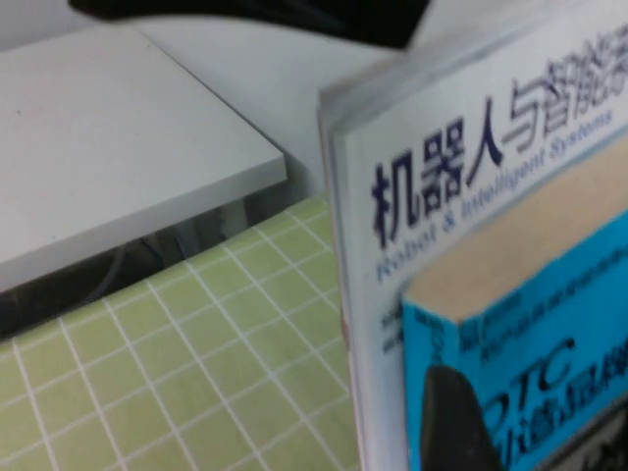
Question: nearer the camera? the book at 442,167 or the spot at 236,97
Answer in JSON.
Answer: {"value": "book at 442,167"}

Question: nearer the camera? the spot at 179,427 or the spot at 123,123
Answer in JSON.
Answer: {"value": "spot at 179,427"}

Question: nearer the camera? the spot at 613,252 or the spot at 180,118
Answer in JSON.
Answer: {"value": "spot at 613,252"}

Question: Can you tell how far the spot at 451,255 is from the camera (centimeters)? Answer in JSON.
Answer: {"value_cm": 19.7}

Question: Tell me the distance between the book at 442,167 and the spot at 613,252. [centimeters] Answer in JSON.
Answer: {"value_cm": 8.2}

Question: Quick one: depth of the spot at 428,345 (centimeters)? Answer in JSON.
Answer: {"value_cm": 19.2}

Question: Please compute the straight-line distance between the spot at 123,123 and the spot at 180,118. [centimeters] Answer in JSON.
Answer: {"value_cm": 6.6}

